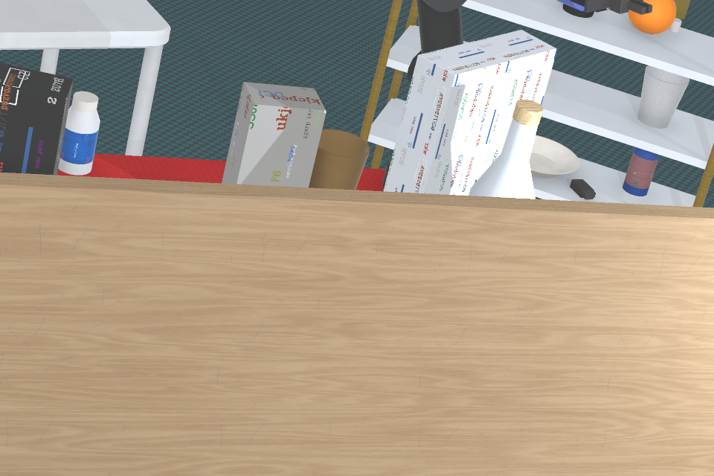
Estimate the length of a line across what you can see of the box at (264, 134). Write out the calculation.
Actual span ≈ 10.2 cm
Opposite edges: (234, 128), (317, 146)
Span in the image = √((317 − 234)² + (146 − 128)²) = 85 px
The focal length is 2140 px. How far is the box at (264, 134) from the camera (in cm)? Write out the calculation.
Distance = focal length × actual span / span in the image = 2140 × 10.2 / 85 = 256.8 cm
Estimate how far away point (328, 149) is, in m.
2.606
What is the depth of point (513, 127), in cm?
230.6
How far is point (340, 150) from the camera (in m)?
2.609
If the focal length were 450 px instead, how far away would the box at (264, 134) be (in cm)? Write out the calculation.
Distance = focal length × actual span / span in the image = 450 × 10.2 / 85 = 54.0 cm
